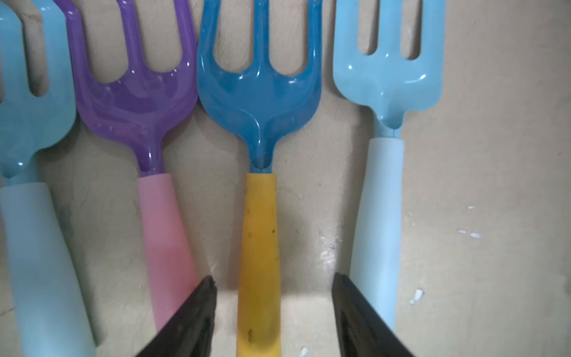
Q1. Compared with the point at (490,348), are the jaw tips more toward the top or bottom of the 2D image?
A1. top

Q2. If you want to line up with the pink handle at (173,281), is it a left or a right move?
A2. left

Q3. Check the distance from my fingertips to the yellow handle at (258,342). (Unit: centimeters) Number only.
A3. 3.0

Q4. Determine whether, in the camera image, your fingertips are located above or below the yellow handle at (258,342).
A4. above

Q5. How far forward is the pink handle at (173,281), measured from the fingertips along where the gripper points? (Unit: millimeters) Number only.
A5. 6

